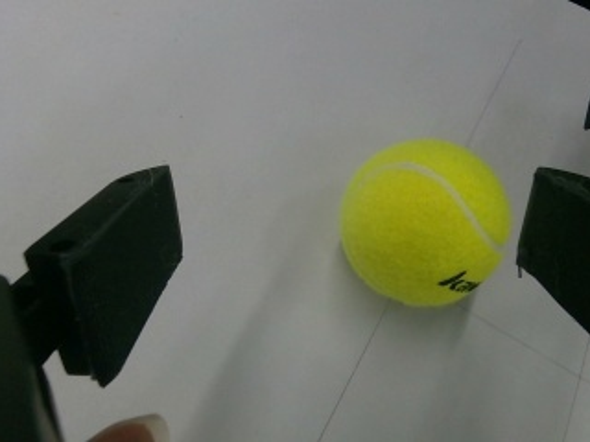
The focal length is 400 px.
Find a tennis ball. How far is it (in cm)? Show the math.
Pixel: (426, 214)
Edge pixels: (342, 222), (509, 222)
Size in pixels = 509 - 342 = 167 px
Physical size ≈ 6.0 cm
Depth = focal length * physical size / size in pixels = 400 * 6.0 / 167 = 14.4 cm
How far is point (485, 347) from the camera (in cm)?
18.0
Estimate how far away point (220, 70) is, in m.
0.222
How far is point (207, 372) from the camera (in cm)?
16.0
